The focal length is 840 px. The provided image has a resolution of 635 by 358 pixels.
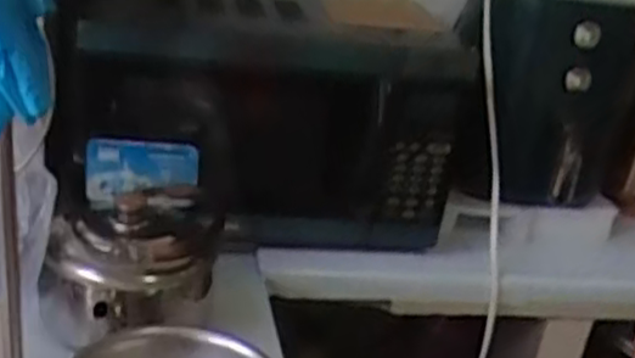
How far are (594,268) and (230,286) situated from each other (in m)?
0.54

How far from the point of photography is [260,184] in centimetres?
107.5

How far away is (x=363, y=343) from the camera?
1.24 metres

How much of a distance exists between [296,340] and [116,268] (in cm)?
45.1

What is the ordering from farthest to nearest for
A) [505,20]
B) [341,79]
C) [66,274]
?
[505,20] > [341,79] > [66,274]

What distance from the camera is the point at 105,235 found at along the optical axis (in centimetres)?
92.0

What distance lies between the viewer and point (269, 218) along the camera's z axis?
111.4cm

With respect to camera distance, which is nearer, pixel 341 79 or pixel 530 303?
pixel 341 79

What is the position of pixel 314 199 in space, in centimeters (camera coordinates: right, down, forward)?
(-0.4, 2.7, 111.1)

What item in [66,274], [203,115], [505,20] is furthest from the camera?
[203,115]

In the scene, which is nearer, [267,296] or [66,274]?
[66,274]

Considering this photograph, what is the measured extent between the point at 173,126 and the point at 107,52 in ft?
0.93

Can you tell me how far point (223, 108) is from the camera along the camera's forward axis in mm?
1249

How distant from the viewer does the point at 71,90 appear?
0.99 m

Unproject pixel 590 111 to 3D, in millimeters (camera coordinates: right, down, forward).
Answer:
(363, -89, 1167)

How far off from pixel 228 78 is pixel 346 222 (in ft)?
0.82

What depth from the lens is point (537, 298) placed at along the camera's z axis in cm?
118.5

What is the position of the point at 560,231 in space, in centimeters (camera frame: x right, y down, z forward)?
(35.8, 7.9, 127.8)

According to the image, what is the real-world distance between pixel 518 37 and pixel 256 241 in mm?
435

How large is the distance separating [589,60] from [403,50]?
268 millimetres

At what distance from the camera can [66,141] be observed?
3.657 ft

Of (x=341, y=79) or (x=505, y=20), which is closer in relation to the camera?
(x=341, y=79)

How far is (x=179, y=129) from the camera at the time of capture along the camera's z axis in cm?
126.7
